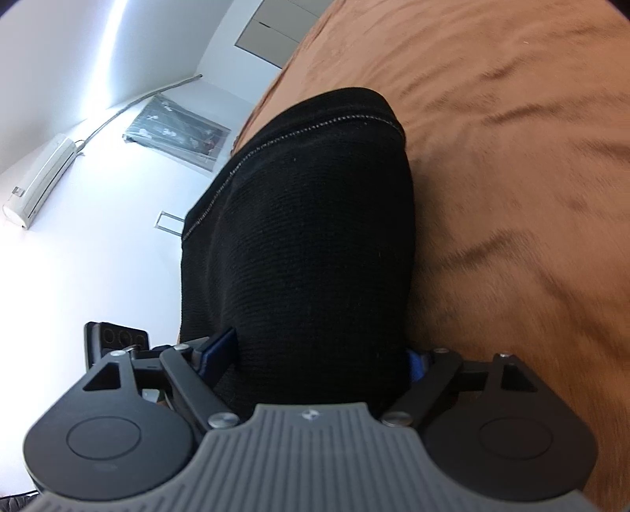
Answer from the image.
[INFO] depth at the spot at column 172, row 179 (metres): 2.43
[INFO] the spot at column 297, row 324 z-depth (metres): 0.11
[INFO] the spot at column 190, row 149 z-depth (metres): 2.69
[INFO] the spot at column 189, row 127 distance to camera (metres): 2.80
[INFO] the spot at column 187, row 106 distance from viewpoint (metres): 2.90
[INFO] closer one (the spot at column 375, row 72, the spot at column 383, row 156): spot at column 383, row 156
[INFO] point-to-point distance the spot at column 172, row 179–the spot at column 375, row 72 (metres): 2.61
